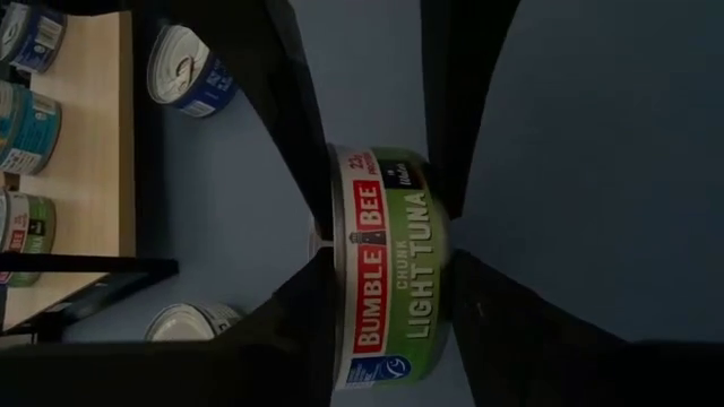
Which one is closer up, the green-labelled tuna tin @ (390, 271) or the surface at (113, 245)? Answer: the green-labelled tuna tin @ (390, 271)
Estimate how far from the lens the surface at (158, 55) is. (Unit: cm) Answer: 30.3 cm
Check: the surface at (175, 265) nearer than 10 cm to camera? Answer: nope
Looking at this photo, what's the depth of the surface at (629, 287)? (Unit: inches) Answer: 5.4 in
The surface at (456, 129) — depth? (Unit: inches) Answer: 3.5 in
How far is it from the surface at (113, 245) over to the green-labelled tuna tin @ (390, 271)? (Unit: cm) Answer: 24.6 cm
